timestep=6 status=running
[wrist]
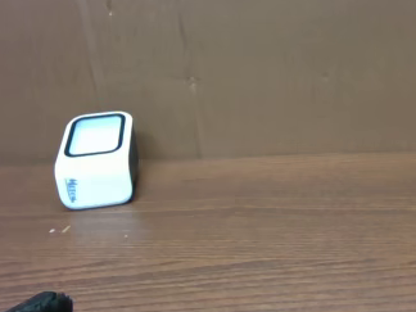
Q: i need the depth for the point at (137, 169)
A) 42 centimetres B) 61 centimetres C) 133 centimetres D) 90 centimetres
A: B)
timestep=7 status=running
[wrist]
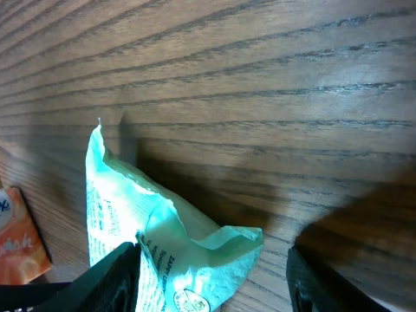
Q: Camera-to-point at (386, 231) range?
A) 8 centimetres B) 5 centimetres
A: A)
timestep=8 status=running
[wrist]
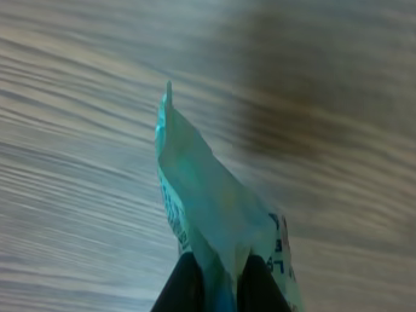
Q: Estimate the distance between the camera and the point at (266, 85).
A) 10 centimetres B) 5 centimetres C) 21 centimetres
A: C)
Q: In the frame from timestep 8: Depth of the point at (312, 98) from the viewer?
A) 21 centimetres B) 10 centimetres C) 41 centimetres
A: A)
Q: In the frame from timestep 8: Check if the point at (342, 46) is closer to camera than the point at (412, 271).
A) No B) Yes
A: B)
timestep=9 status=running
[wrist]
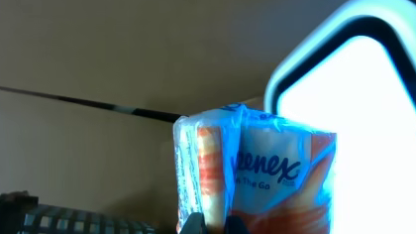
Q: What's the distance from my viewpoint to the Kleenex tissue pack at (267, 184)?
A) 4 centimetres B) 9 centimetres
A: B)
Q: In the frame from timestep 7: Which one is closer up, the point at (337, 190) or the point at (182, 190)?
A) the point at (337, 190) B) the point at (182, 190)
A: A)
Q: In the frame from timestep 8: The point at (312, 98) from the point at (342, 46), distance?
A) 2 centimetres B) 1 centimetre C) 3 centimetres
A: C)
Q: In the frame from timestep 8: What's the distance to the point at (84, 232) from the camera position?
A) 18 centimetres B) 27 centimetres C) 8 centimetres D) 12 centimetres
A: B)
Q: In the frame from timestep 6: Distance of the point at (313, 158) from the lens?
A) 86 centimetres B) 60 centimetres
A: B)
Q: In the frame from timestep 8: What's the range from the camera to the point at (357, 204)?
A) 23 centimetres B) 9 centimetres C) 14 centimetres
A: A)
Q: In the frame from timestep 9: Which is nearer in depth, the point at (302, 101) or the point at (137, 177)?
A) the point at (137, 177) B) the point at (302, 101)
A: B)
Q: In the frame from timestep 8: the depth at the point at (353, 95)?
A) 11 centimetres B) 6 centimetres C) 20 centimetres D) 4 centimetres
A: C)
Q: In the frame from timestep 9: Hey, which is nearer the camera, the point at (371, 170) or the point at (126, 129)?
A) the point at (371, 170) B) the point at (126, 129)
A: A)
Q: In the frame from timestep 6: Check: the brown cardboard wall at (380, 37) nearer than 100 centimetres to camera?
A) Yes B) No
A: A)
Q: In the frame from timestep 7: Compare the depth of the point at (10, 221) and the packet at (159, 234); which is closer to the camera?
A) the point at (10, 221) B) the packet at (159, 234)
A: B)
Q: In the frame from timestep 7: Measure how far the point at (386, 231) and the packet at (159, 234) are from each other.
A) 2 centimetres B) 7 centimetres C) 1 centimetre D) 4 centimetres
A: B)
